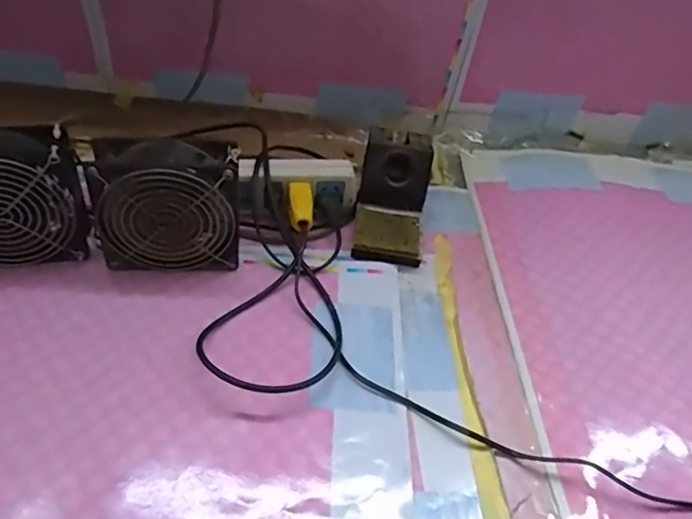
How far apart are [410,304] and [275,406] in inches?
6.49

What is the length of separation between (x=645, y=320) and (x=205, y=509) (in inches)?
16.18

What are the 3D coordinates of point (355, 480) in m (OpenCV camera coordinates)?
(0.007, 0.158, 0.407)

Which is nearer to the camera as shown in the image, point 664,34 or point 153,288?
point 153,288

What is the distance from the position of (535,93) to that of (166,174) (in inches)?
18.67

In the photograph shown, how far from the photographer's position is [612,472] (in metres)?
0.43

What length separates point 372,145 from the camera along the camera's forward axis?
0.60 m

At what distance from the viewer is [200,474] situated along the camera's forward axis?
39.1 cm

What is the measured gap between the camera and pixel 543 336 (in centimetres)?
51.9

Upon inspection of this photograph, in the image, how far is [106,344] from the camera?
18.01 inches

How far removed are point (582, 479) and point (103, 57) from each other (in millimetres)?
652

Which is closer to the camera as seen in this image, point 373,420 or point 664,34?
point 373,420

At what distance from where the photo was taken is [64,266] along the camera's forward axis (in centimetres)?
51.1

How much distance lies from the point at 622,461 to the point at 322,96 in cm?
49.0

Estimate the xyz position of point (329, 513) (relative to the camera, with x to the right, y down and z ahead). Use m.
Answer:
(-0.011, 0.174, 0.388)

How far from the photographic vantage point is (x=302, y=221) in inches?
21.85

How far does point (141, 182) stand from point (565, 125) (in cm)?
53.4

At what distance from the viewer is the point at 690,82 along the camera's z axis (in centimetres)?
70.8

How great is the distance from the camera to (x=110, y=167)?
0.45 metres

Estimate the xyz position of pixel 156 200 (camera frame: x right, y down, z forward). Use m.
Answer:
(-0.157, -0.048, 0.463)

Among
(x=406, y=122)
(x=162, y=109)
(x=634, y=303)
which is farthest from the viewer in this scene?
(x=406, y=122)

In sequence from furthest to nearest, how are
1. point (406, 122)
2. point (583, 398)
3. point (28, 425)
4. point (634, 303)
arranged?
point (406, 122) > point (634, 303) > point (583, 398) > point (28, 425)

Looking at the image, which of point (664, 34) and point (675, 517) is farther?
point (664, 34)
